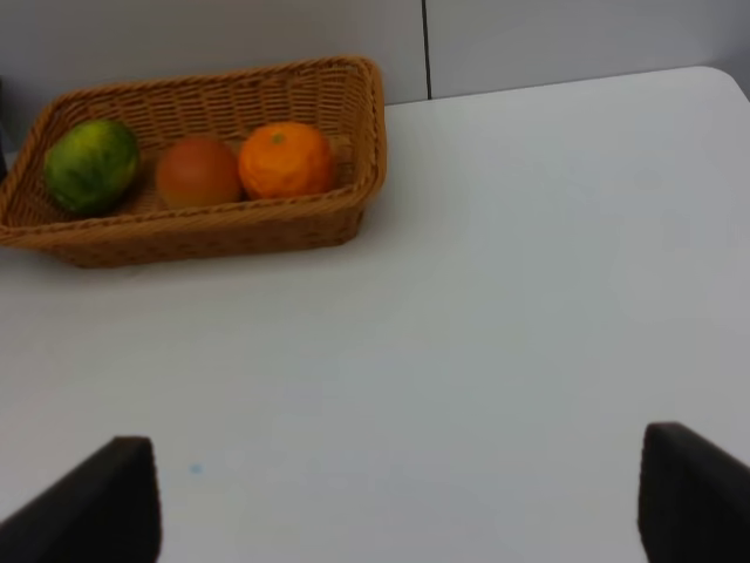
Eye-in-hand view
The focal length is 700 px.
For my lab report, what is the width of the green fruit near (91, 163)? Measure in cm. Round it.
About 9 cm.
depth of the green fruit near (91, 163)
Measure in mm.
Close to 573 mm.
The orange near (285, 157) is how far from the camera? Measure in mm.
Approximately 550 mm.
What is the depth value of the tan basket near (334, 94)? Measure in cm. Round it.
Roughly 65 cm from the viewpoint.
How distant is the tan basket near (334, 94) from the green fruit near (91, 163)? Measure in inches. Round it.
It's about 9 in.
